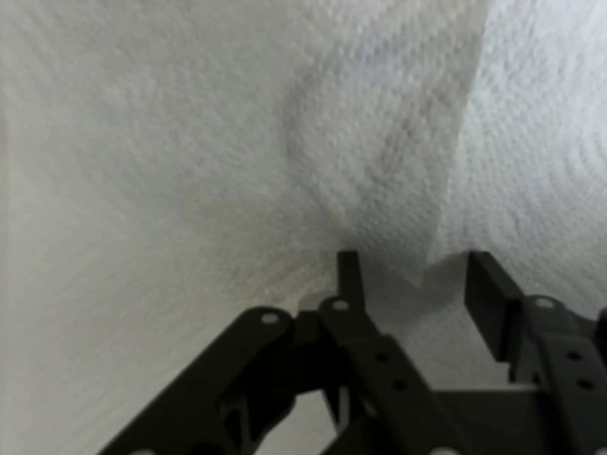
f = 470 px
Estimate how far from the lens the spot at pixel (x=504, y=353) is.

Roughly 13.6 cm.

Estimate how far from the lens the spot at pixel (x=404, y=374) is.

Roughly 9.0 cm.

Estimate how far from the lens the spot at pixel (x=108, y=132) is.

Roughly 17.3 cm.

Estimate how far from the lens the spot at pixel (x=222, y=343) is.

Roughly 11.0 cm.

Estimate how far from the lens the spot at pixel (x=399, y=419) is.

Roughly 7.6 cm.

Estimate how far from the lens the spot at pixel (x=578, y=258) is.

Roughly 16.8 cm.

